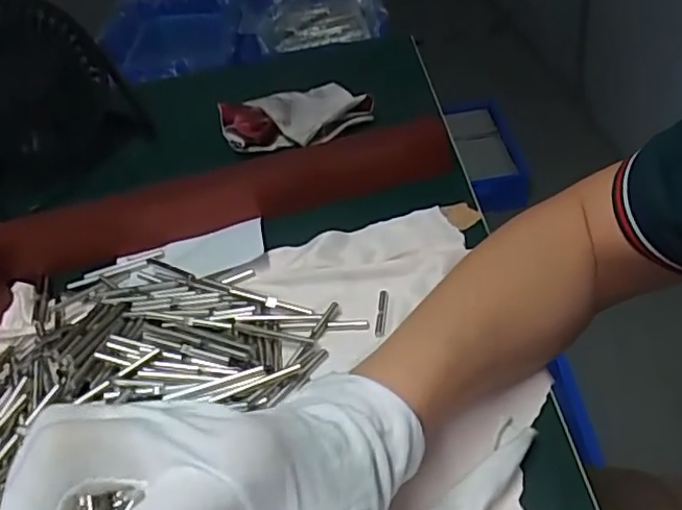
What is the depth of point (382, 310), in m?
0.37
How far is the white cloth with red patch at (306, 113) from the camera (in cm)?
55.4
